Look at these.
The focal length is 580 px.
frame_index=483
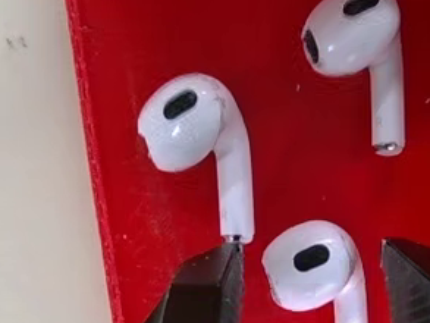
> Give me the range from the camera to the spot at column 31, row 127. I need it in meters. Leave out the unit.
0.127
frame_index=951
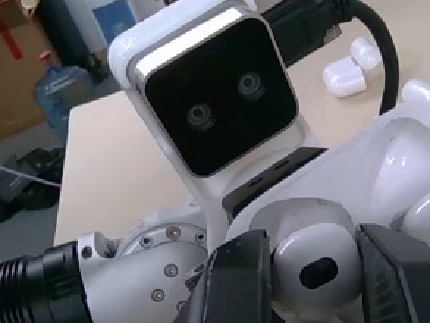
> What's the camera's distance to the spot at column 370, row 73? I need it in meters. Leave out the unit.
0.512
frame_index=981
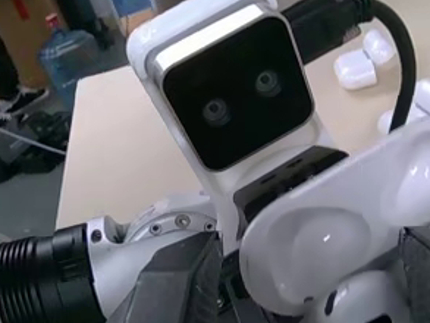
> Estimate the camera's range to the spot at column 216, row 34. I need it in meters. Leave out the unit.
0.172
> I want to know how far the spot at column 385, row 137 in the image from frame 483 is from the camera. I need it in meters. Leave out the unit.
0.122
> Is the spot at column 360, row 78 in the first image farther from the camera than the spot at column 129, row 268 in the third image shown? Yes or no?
no
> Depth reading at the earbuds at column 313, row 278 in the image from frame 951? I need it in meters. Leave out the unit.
0.097
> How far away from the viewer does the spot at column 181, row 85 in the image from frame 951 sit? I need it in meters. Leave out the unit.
0.177
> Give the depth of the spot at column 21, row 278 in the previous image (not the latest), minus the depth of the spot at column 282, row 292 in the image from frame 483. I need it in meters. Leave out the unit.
0.146
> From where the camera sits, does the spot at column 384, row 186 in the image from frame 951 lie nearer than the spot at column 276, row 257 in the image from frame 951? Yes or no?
no
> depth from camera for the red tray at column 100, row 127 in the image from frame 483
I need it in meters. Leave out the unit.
0.124
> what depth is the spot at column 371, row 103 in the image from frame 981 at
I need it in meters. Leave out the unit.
0.492
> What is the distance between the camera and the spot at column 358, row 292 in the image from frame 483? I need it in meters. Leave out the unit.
0.119
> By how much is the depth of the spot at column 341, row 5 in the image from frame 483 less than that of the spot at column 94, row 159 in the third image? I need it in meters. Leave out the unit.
0.454
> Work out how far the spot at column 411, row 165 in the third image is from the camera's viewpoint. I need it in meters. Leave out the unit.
0.112
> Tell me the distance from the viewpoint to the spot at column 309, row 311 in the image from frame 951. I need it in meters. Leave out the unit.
0.100
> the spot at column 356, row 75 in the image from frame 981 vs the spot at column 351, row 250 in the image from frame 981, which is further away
spot at column 356, row 75 in the image from frame 981
